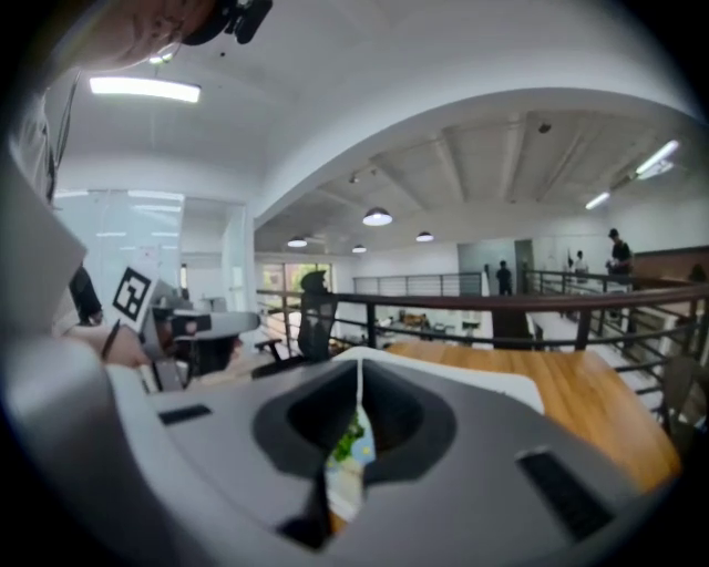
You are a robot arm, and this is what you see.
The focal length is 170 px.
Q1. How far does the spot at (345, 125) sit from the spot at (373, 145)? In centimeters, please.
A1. My estimate is 43.8cm.

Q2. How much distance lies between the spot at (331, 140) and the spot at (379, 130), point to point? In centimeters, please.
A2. approx 57.8cm

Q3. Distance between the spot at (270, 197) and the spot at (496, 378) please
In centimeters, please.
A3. 275.4cm

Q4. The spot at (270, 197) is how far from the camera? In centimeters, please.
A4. Estimated at 209.9cm.

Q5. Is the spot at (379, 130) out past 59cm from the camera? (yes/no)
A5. Yes.

